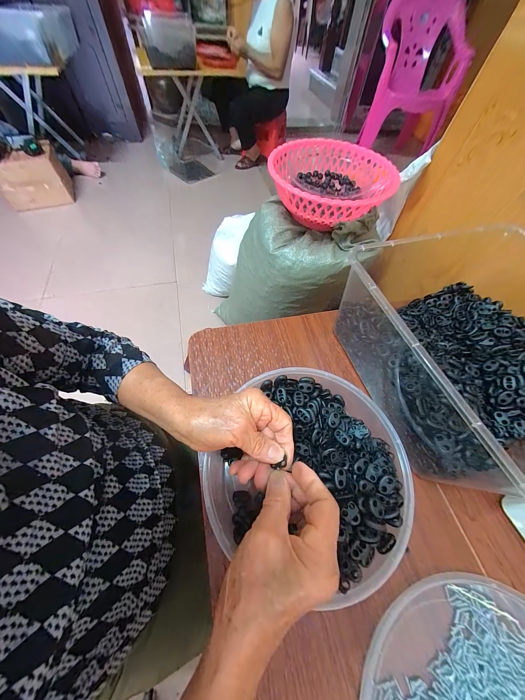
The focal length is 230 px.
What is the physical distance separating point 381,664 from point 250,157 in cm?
243.1

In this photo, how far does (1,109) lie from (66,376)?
234.3 centimetres

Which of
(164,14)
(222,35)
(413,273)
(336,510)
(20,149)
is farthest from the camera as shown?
(222,35)

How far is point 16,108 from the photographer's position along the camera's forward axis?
1.386m

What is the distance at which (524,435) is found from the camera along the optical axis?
305mm

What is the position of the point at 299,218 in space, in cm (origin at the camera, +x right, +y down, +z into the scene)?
(9.1, -32.5, 56.0)

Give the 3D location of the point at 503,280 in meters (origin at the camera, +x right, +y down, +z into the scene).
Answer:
(0.498, -0.143, 0.470)

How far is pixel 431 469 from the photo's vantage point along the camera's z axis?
10.34 inches

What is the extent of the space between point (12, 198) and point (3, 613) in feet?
6.864

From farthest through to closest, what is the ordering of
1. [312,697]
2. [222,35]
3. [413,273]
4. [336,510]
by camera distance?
1. [222,35]
2. [413,273]
3. [312,697]
4. [336,510]

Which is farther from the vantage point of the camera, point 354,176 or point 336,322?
point 354,176

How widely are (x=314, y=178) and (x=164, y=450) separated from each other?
725 millimetres

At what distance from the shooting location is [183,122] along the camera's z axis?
1.790 metres

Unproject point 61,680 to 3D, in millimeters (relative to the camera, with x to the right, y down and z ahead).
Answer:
(-169, 277, 191)

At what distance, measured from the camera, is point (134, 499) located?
0.257 meters

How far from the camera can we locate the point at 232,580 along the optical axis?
5.91 inches

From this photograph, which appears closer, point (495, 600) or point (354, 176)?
point (495, 600)

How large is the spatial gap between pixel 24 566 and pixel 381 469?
0.311 metres

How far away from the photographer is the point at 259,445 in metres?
0.216

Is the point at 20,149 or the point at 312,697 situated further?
the point at 20,149

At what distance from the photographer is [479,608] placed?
22.8cm

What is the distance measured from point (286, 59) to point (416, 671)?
248.5 cm

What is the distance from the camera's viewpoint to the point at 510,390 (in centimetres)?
31.9
